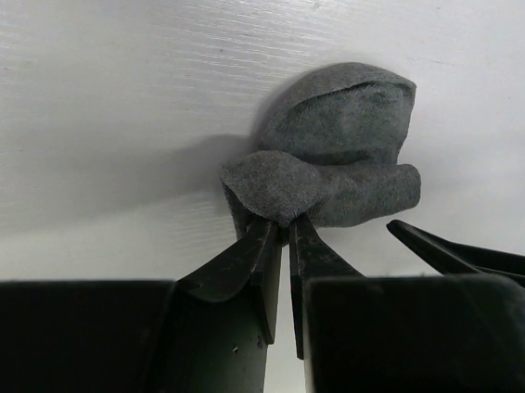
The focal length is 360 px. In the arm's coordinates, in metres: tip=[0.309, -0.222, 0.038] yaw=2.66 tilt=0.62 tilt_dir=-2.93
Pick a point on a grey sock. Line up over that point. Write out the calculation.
Grey sock: at (325, 163)
Going straight down, the gripper lands at: (285, 215)
Offset right in the image ≈ 0.034 m
Offset up in the image ≈ 0.003 m
Image right, in the arm's axes = (cos(yaw), sin(yaw)) = (cos(2.66), sin(2.66)) = (-0.886, 0.463)
Image up, in the arm's axes = (-sin(yaw), cos(yaw)) = (-0.463, -0.886)
Move = offset right · image right + offset up · image up = 0.034 · (-0.886, 0.463) + 0.003 · (-0.463, -0.886) = (-0.032, 0.013) m
New position = tip + move = (0.309, -0.222) + (-0.032, 0.013) = (0.277, -0.209) m
Length of the move = √((-0.032)² + 0.013²) = 0.035 m
Lined up before the move (within 0.02 m)? 0.035 ≥ 0.02, so no
